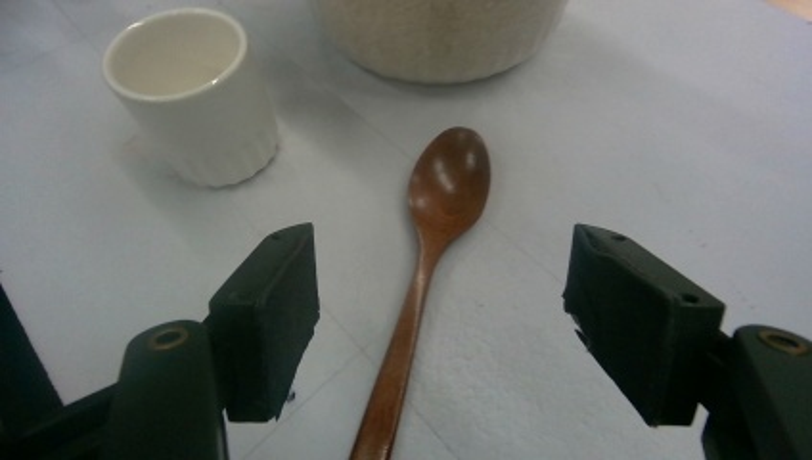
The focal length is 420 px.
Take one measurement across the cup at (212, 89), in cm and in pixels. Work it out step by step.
True size ≈ 5.8 cm
Edges: (140, 126), (256, 68)
Size in pixels = √((256 - 140)² + (126 - 68)²) = 130 px
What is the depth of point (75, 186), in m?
0.233
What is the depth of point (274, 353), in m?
0.074
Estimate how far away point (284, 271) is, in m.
0.079
